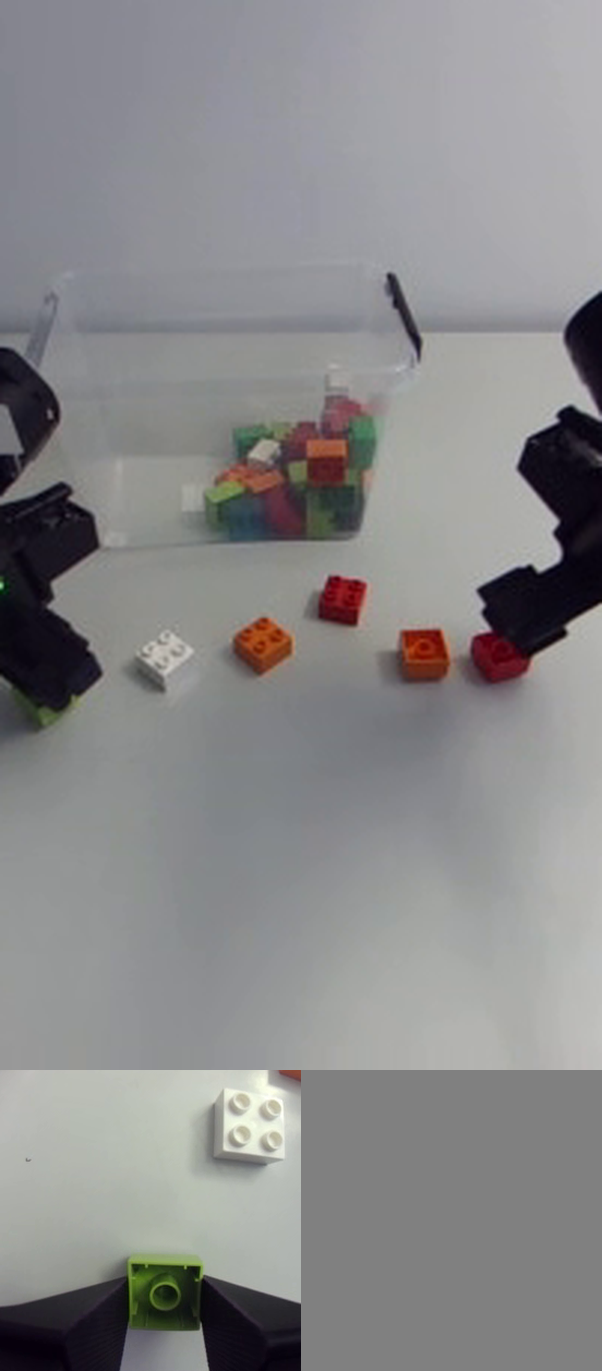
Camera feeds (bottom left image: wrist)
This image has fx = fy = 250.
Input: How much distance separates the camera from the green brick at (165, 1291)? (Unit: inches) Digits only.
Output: 4.1
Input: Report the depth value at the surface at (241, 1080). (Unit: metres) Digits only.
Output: 0.116
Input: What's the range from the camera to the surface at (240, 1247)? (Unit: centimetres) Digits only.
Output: 12.3
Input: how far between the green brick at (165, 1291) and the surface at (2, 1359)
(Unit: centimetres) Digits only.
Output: 7.7
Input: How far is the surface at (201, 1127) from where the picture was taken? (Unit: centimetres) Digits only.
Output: 11.8
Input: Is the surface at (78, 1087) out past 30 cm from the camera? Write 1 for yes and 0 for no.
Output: 0
